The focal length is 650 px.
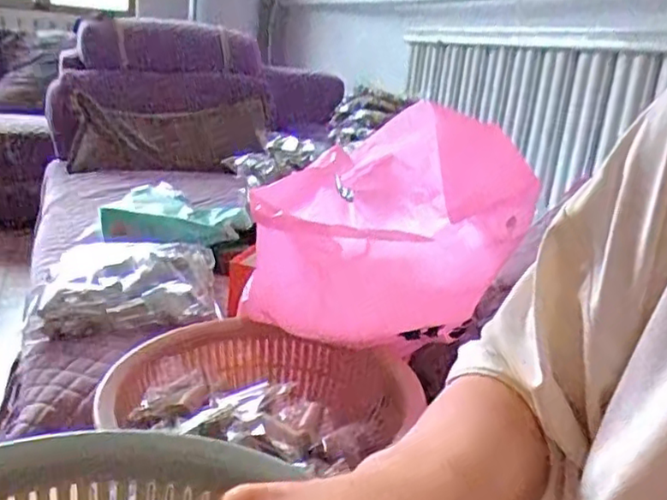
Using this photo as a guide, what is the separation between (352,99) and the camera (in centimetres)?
181.6

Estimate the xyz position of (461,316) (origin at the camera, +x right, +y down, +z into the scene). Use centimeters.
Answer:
(12.8, 6.7, 65.8)

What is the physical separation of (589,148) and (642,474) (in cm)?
115.4

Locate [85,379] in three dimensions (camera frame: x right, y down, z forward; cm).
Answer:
(-31.2, 16.3, 80.2)

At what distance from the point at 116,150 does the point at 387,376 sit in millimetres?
1690

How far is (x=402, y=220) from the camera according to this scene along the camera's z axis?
2.295 ft

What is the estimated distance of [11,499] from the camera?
0.319m

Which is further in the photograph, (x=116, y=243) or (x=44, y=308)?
(x=116, y=243)

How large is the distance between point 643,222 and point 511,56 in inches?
52.90

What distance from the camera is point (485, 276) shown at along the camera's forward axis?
63.6 cm

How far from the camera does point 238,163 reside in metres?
1.468

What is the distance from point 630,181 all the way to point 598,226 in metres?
0.026

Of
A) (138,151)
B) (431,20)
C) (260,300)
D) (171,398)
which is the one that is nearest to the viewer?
(171,398)

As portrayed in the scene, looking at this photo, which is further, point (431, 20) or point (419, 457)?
point (431, 20)

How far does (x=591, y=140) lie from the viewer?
128.1cm

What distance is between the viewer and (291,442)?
1.670ft

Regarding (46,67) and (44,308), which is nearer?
(44,308)

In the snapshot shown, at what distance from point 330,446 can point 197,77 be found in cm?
158.4

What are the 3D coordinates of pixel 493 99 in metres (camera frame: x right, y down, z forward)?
(0.385, -0.362, 1.572)

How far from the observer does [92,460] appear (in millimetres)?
338

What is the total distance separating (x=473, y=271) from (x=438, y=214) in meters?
0.130

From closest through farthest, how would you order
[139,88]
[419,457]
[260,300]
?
[419,457] → [260,300] → [139,88]

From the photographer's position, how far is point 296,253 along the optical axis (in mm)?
601
